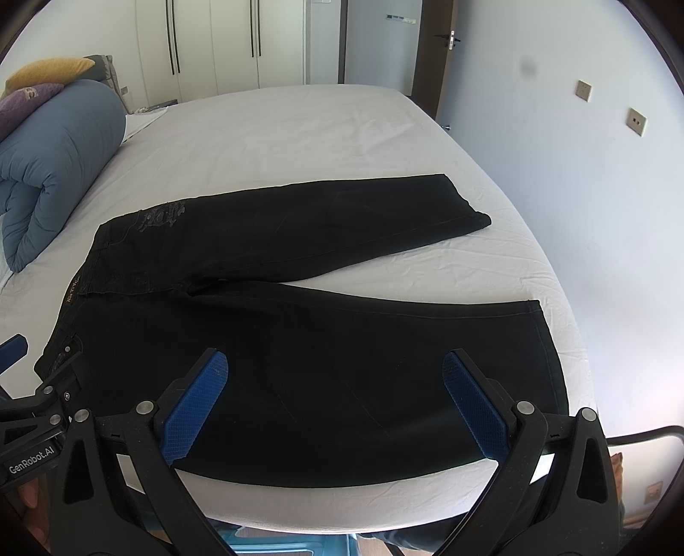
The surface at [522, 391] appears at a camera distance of 11 in.
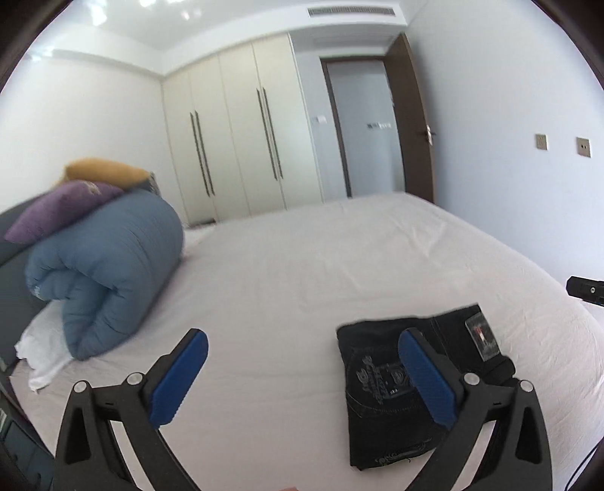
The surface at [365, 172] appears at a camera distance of 152 in.
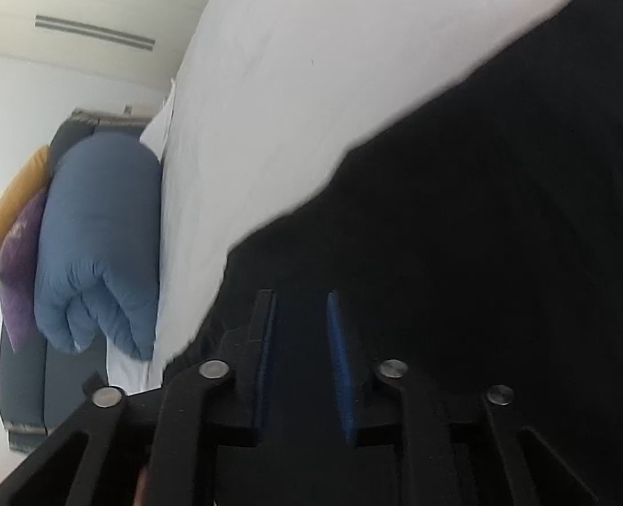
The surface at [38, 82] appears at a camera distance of 90 in.
